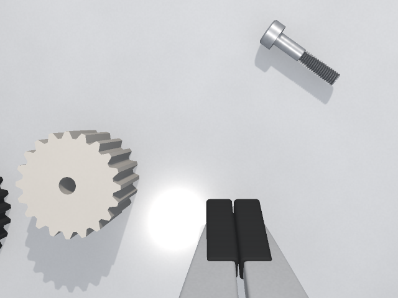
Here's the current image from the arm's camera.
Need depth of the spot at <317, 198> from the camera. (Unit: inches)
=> Approximately 5.4 in.
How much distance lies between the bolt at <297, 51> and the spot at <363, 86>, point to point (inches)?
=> It comes to 1.1 in.
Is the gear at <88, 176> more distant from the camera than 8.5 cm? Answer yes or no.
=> yes
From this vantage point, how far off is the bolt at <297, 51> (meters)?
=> 0.128 m, roughly.
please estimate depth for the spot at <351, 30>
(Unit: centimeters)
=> The depth is 13.2 cm.
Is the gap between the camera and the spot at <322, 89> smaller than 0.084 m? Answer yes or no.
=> no
